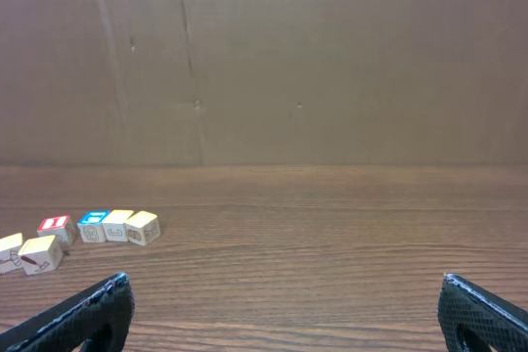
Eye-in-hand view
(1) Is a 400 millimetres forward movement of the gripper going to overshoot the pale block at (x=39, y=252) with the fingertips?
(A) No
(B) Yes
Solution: B
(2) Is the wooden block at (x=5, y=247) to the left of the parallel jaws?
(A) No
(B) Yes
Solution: B
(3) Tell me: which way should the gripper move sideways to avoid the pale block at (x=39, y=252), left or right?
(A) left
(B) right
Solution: B
